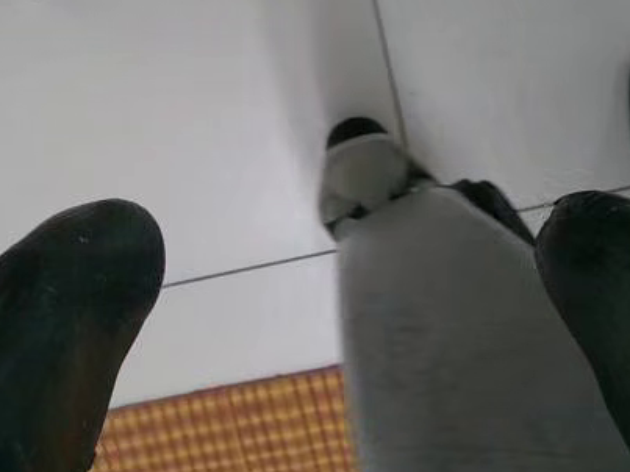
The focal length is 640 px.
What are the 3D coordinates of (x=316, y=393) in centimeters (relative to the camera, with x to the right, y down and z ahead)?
(0.2, 16.5, 68.8)

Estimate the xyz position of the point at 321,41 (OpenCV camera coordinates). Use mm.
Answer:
(6, -183, 584)

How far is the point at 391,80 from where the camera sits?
0.589 m

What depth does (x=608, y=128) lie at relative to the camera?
591 mm

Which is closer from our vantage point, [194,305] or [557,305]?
[557,305]

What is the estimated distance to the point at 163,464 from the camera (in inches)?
28.32

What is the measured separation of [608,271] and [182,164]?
0.560 metres

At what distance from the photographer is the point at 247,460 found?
71.1cm

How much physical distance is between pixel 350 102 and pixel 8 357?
55.4 cm

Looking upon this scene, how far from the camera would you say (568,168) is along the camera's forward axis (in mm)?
599

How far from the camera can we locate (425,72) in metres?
0.586

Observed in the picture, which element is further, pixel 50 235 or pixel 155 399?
pixel 155 399

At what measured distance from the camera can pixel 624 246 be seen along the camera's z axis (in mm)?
82

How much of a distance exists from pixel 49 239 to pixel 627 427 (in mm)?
76

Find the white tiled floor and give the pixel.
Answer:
(183, 53)

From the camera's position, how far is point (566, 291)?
9.6cm

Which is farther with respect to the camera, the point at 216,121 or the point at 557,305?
the point at 216,121

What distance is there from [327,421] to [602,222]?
0.637m
